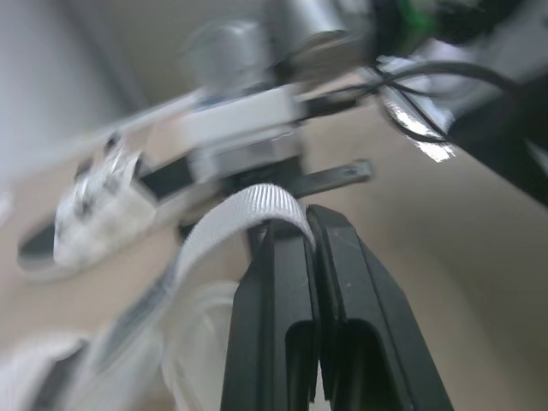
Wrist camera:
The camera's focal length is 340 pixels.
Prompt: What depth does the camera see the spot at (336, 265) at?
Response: Approximately 6.7cm.

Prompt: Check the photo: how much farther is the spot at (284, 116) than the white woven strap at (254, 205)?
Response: That's about 7.4cm.

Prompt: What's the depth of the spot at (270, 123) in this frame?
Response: Depth: 15.5cm.

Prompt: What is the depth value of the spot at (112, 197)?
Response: I'd say 31.5cm.

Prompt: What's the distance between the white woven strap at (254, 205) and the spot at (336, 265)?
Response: ~2.5cm

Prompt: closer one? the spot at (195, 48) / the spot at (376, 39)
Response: The spot at (195, 48) is nearer the lens.

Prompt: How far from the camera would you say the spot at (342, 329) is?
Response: 6.0cm.

